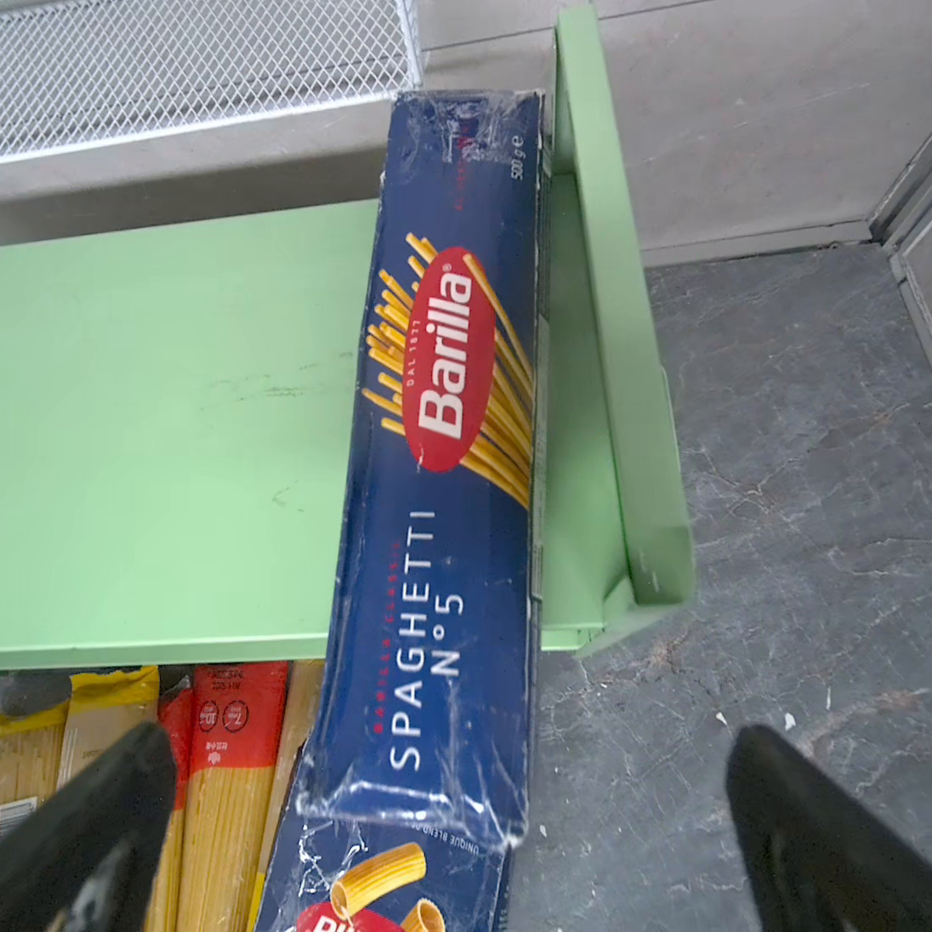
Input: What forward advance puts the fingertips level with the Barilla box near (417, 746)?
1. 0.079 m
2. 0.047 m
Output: 2
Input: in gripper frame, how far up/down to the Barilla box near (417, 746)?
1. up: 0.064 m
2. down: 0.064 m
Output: 2
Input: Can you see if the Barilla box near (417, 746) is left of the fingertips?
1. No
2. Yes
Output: 2
